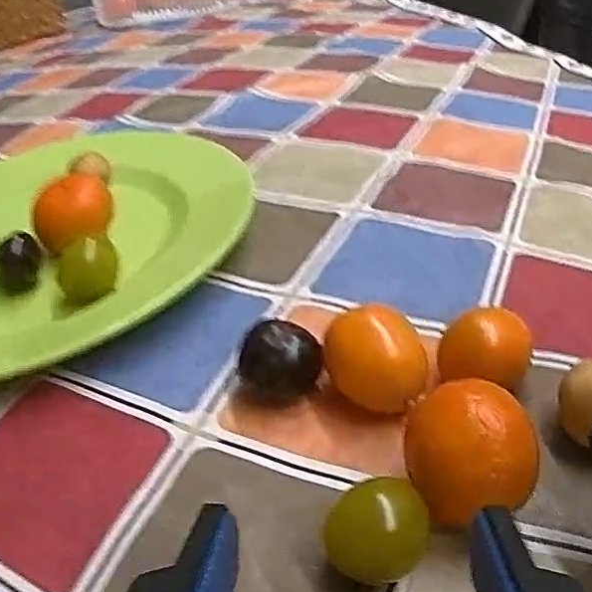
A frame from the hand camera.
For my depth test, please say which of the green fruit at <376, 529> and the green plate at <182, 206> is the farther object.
The green plate, by depth.
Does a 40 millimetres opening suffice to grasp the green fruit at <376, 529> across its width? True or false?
true
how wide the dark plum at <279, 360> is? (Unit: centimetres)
roughly 2.7 centimetres
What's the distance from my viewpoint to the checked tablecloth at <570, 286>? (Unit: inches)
Close to 10.0 inches.
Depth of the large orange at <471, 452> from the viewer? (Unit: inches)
5.8 inches from the camera.
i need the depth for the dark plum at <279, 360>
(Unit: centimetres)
19.2 centimetres or so.
